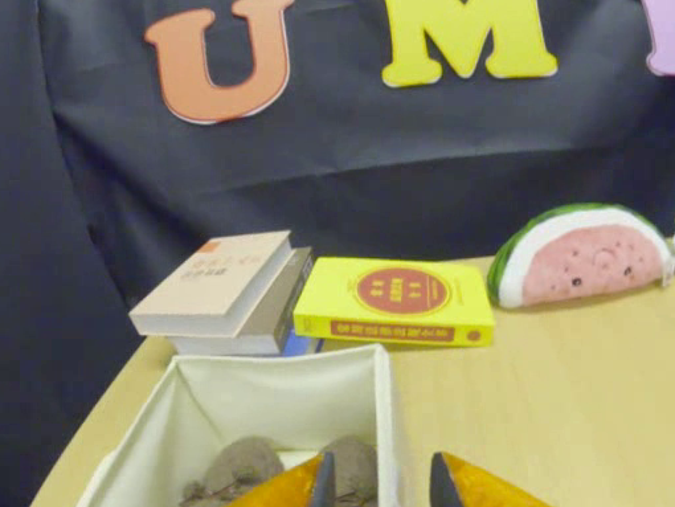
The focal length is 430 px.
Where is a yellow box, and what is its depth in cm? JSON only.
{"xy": [376, 299], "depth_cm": 58.1}
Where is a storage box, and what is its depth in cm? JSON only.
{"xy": [318, 399], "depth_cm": 32.4}
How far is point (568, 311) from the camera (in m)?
0.624
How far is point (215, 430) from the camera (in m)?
0.347
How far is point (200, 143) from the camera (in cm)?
79.9
